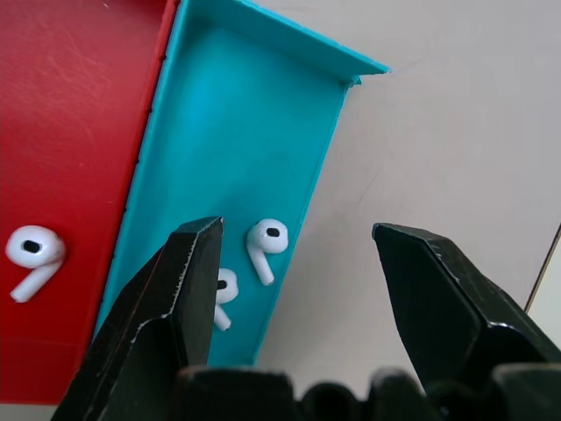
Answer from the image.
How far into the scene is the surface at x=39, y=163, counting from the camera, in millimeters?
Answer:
about 126mm
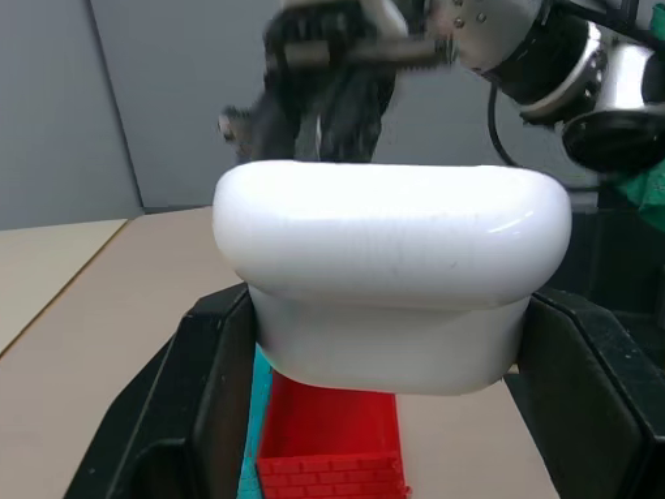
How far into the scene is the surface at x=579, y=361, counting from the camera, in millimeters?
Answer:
about 72mm
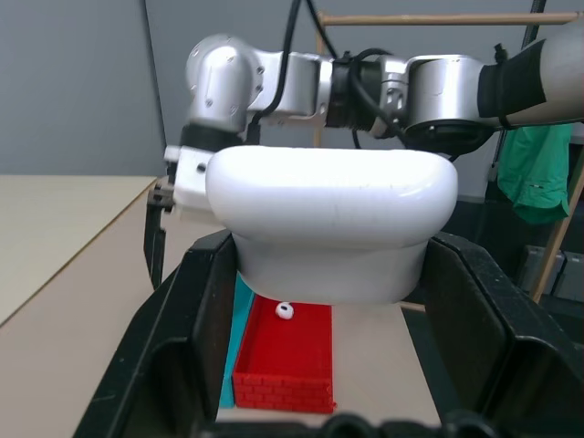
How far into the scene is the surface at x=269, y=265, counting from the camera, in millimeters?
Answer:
about 95mm
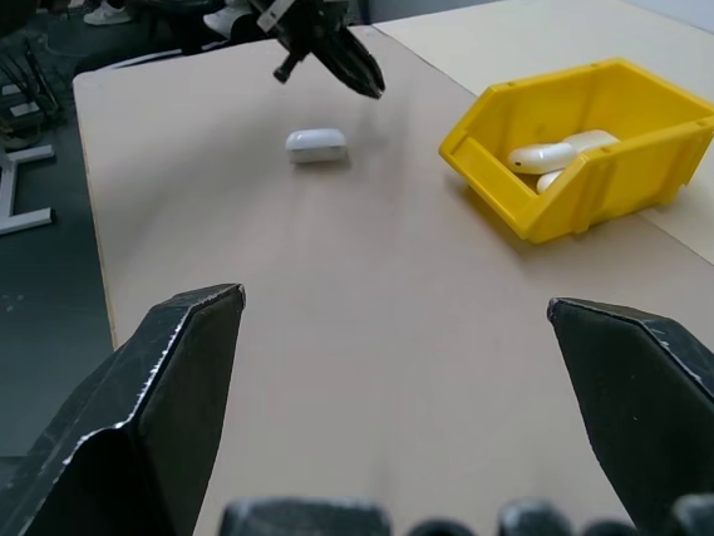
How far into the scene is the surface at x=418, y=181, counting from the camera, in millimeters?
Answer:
about 417mm
